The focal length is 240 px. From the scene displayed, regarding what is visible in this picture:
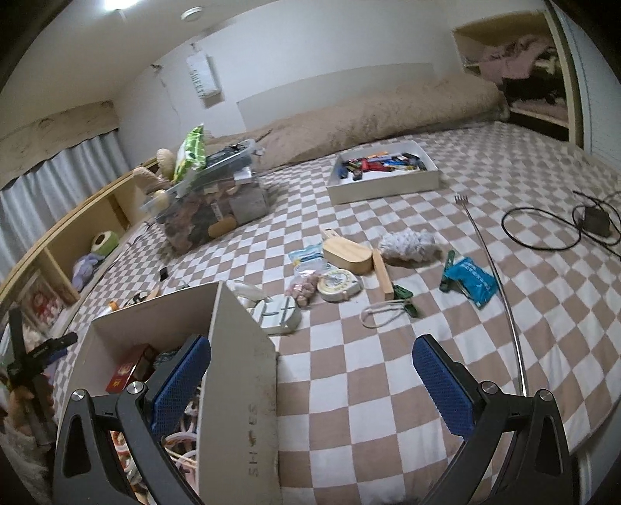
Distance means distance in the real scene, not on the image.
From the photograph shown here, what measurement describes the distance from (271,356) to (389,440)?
15.4cm

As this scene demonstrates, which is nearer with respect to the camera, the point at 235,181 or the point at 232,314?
the point at 232,314

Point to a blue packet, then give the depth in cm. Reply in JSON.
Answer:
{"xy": [472, 280], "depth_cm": 24.1}

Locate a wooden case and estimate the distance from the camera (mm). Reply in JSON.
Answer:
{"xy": [347, 255], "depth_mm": 351}

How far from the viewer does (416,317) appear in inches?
9.98

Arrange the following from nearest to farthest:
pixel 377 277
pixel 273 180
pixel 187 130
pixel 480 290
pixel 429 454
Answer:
pixel 429 454 < pixel 480 290 < pixel 377 277 < pixel 273 180 < pixel 187 130

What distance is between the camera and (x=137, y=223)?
107.0 cm

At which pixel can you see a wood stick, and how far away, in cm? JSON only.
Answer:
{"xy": [382, 278], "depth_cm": 30.2}

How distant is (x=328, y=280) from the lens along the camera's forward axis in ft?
1.099

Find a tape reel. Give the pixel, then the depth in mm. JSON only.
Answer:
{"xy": [338, 286], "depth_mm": 320}

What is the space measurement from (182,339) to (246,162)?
50.3cm

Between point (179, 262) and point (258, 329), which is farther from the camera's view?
point (179, 262)

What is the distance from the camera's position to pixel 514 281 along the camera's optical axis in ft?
0.746

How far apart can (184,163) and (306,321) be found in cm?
49.5

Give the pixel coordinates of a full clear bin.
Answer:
(214, 210)

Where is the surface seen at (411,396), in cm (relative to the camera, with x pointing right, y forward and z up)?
(8.9, 18.1, -11.6)

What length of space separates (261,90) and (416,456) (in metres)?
1.505

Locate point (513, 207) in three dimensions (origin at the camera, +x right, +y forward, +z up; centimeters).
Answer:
(39.3, 33.6, 11.8)

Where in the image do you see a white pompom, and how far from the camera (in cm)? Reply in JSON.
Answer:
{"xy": [408, 243], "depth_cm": 31.0}

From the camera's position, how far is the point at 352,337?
26.2cm

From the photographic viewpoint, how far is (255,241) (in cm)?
54.0

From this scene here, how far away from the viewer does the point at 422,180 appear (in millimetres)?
474

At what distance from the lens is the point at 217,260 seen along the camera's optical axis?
53.7 cm
